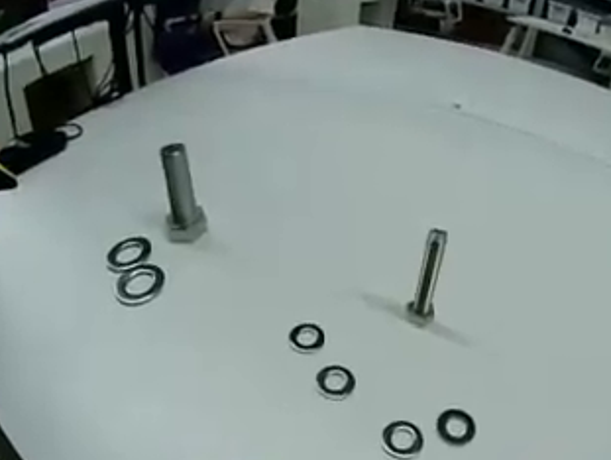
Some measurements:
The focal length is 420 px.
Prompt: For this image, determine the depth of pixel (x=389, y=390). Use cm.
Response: Depth: 19.1 centimeters.

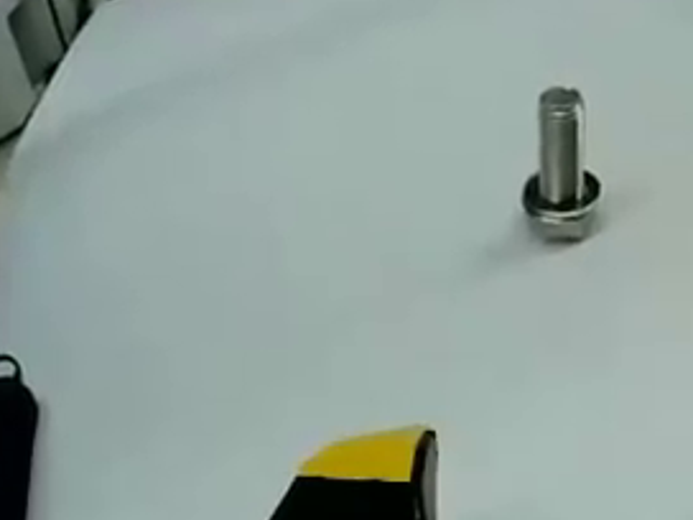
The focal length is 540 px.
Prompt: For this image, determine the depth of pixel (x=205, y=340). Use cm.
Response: Depth: 25.3 centimeters.

